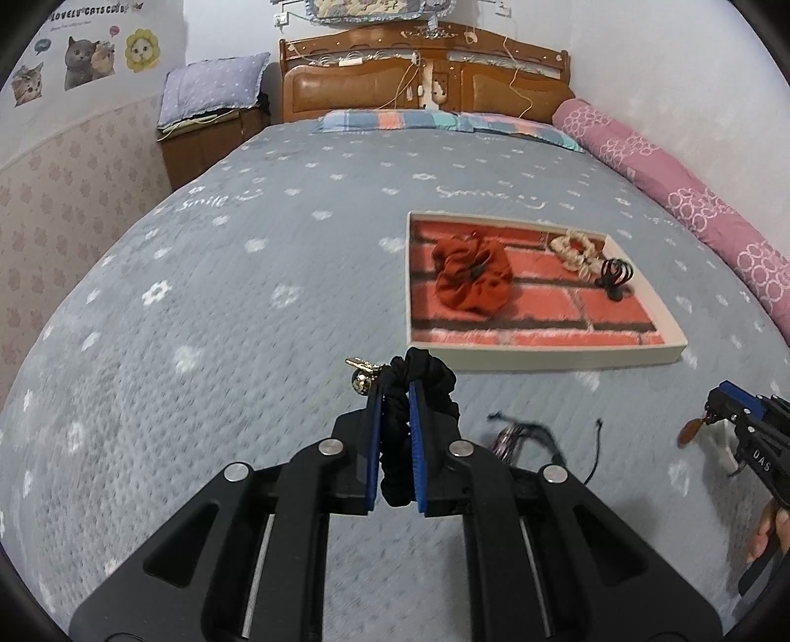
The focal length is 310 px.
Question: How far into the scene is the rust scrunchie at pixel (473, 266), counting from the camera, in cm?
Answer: roughly 30.0 centimetres

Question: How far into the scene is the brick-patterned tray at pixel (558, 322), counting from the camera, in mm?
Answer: roughly 300 millimetres

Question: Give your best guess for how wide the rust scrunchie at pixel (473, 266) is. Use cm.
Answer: roughly 8.1 centimetres

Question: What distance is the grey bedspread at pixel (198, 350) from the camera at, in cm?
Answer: roughly 26.1 centimetres

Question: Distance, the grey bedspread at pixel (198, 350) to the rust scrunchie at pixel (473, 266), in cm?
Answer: roughly 29.2 centimetres

